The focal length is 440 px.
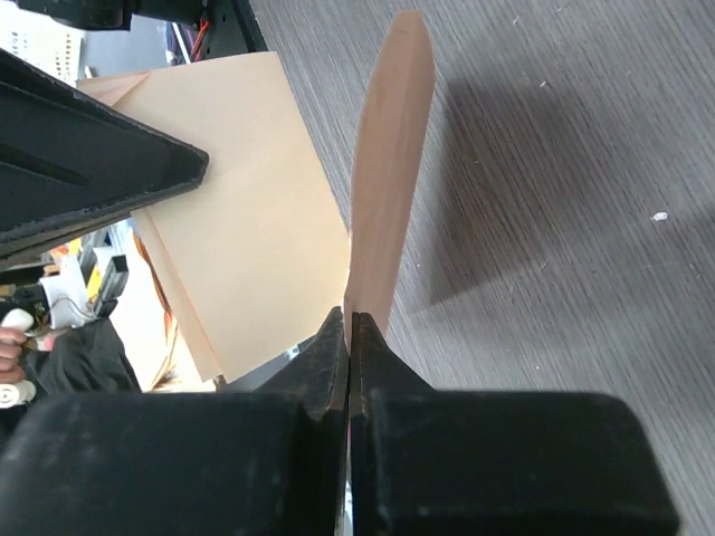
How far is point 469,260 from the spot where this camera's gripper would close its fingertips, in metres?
0.126

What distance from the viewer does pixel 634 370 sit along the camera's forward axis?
7.90 inches

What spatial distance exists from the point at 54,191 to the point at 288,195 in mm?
68

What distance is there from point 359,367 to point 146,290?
0.539 metres

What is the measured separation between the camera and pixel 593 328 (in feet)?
0.691

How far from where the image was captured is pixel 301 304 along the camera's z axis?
151 millimetres

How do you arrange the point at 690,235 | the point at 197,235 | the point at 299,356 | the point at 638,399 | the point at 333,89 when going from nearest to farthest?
1. the point at 299,356
2. the point at 197,235
3. the point at 690,235
4. the point at 638,399
5. the point at 333,89

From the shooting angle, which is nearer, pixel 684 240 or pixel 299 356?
pixel 299 356

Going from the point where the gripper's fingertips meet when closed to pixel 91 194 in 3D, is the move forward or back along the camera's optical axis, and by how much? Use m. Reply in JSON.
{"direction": "back", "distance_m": 0.024}

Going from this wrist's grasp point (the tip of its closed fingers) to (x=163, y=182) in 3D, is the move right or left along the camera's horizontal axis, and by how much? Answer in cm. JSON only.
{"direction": "left", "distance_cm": 5.8}

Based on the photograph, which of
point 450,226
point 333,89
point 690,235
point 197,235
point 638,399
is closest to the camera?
point 197,235

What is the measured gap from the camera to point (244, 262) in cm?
14.7

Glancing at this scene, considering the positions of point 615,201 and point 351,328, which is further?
point 615,201

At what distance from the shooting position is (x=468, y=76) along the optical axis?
234 mm

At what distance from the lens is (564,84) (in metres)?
0.200

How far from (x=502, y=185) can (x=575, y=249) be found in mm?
50

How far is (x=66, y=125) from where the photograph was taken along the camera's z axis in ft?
0.406

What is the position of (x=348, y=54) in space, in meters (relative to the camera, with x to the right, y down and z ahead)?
(-0.008, -0.144, 0.294)

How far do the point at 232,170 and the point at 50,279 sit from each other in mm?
955

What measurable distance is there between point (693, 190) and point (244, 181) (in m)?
0.174

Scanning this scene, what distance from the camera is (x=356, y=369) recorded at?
94 mm

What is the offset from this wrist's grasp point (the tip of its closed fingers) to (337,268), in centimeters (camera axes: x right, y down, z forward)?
(-0.5, -1.8, 0.6)

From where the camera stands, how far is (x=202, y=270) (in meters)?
0.144

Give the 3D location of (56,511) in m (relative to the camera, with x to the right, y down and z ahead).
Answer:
(-0.020, 0.016, 0.029)

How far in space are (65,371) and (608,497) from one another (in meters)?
1.047

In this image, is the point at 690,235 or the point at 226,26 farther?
the point at 226,26

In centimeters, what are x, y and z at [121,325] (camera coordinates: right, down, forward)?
(-36.9, 9.0, 67.4)
